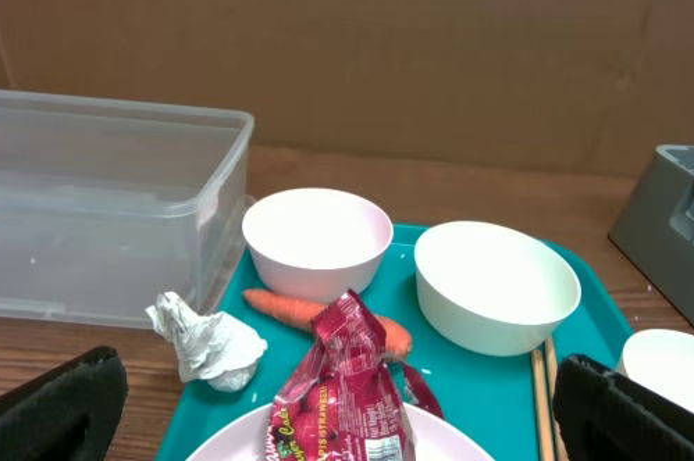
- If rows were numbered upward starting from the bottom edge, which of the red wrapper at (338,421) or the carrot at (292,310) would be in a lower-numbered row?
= the red wrapper
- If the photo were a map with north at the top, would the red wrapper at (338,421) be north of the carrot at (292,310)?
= no
